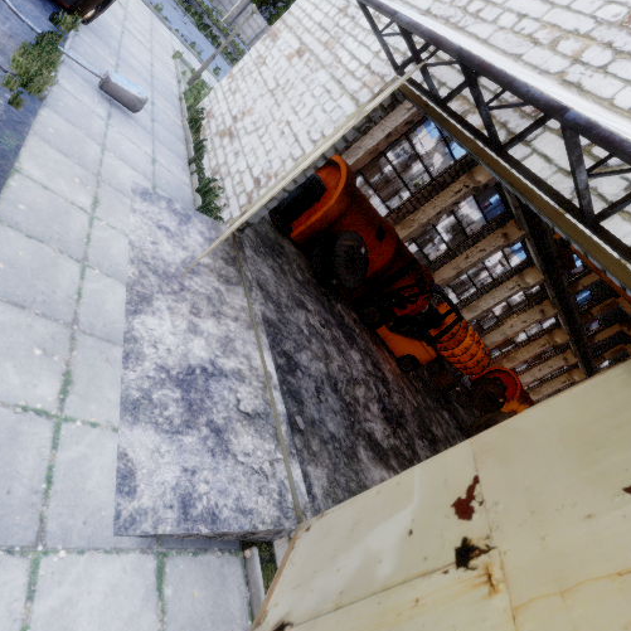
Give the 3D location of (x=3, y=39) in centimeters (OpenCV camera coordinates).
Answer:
(-474, -418, 566)

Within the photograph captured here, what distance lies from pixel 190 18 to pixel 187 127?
19.2 metres

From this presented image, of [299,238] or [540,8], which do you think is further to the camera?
[299,238]

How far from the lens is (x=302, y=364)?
692 centimetres

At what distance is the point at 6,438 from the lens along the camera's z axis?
2910 millimetres

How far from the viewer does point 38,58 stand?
19.0 ft

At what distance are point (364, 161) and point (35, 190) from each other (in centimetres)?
1134

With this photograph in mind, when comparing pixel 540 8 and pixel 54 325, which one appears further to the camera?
pixel 540 8

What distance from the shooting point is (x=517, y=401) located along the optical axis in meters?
22.7

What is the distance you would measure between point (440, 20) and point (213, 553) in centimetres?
825

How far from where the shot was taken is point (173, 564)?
346cm

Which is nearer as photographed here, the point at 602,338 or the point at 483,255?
the point at 483,255

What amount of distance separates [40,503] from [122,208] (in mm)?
4327

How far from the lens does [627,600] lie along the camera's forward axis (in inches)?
70.2

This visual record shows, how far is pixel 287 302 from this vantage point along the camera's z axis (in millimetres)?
7946

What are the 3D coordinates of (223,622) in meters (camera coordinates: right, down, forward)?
(-0.80, 2.64, 3.56)

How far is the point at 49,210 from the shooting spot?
457cm

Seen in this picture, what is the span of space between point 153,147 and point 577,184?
24.9 ft

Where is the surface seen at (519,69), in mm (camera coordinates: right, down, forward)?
(2021, -2455, 4027)

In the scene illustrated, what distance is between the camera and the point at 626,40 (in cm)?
453

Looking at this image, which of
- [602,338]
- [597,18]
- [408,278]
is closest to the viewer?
[597,18]

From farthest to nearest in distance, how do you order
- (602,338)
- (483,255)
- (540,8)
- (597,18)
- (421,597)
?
1. (602,338)
2. (483,255)
3. (540,8)
4. (597,18)
5. (421,597)

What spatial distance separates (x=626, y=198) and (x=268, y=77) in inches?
341
